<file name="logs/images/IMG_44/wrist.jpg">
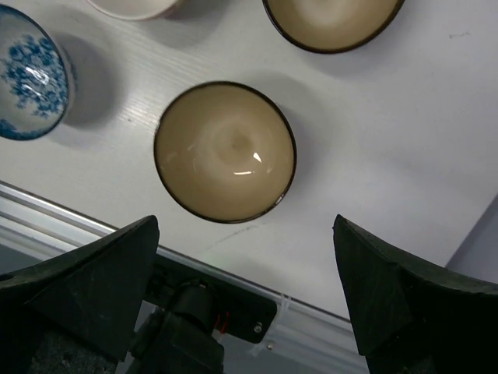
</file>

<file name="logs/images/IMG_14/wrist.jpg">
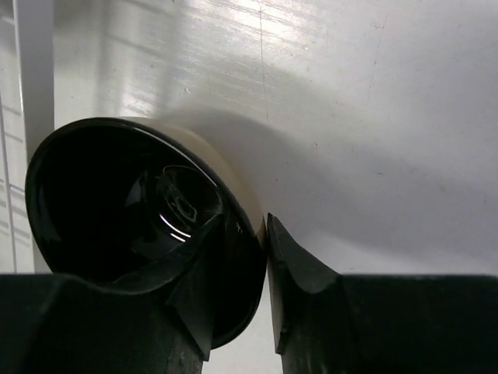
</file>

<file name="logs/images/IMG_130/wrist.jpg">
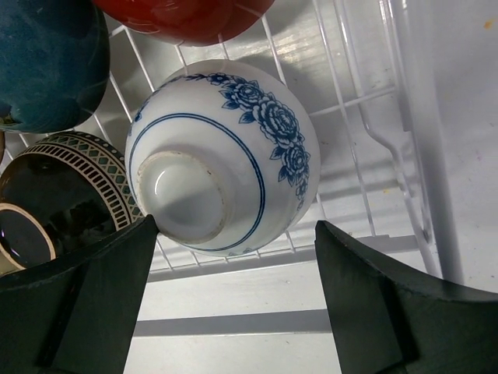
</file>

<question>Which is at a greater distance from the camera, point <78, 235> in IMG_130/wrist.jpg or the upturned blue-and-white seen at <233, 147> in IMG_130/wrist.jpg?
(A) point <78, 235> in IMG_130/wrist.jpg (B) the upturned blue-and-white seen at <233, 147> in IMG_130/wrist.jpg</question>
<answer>(A) point <78, 235> in IMG_130/wrist.jpg</answer>
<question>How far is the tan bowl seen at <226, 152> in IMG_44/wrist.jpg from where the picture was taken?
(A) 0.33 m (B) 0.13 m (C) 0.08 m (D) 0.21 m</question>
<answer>(A) 0.33 m</answer>
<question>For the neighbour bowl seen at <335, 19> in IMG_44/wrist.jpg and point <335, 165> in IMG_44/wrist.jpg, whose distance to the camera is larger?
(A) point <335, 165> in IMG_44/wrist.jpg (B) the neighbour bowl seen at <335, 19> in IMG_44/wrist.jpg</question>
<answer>(A) point <335, 165> in IMG_44/wrist.jpg</answer>
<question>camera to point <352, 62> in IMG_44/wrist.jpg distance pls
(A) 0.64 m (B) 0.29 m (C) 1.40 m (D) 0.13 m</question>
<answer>(B) 0.29 m</answer>
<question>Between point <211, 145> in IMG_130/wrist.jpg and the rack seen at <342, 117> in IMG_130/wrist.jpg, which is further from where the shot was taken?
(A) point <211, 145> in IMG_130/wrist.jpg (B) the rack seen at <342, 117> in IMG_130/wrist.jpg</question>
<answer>(B) the rack seen at <342, 117> in IMG_130/wrist.jpg</answer>
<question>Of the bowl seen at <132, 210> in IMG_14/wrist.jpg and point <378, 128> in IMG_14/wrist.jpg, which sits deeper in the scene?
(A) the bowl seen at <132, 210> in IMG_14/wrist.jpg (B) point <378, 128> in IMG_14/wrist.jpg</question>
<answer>(A) the bowl seen at <132, 210> in IMG_14/wrist.jpg</answer>
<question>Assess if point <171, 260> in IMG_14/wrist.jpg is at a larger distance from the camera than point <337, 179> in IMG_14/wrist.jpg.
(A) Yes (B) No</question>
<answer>(B) No</answer>
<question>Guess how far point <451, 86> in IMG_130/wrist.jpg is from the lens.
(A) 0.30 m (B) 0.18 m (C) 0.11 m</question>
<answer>(B) 0.18 m</answer>
